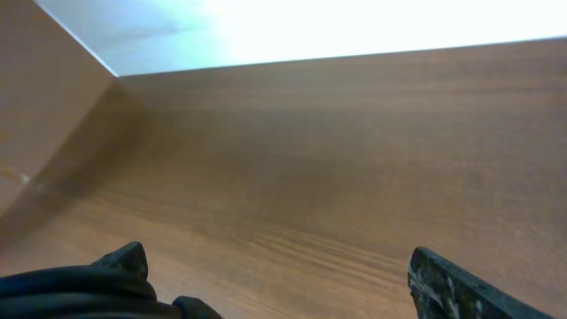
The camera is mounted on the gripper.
depth at the spot at pixel 30,233: 26.5 inches.
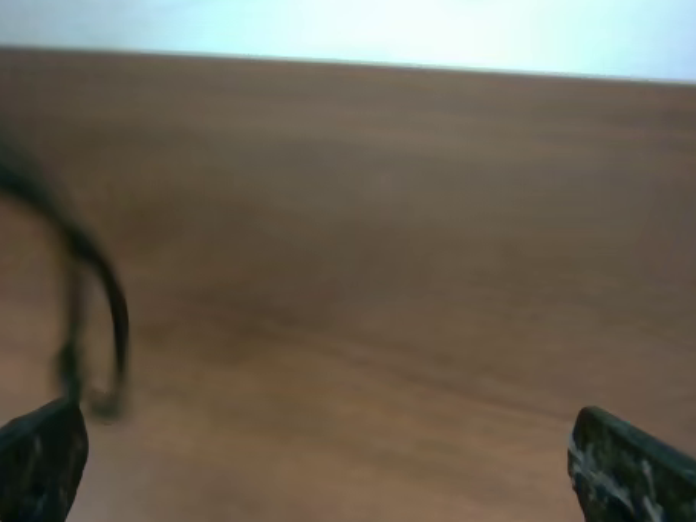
depth at the spot at pixel 630,391: 14.9 inches.
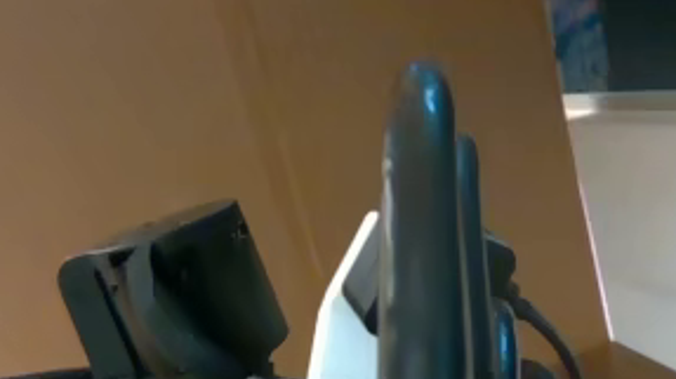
depth at the spot at pixel 142,154: 37.8 inches.
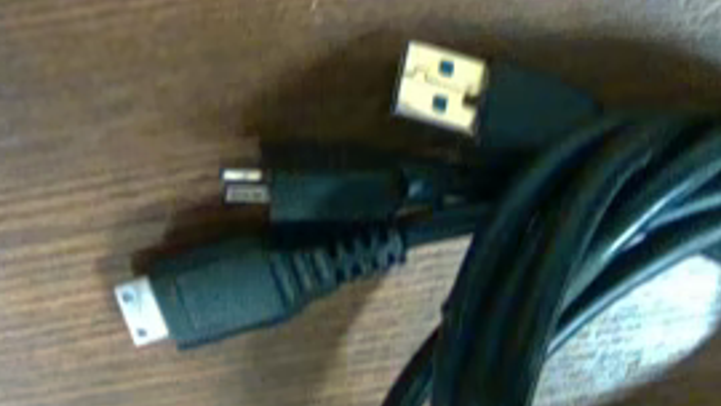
depth at the spot at pixel 289,284: 5.1 inches.
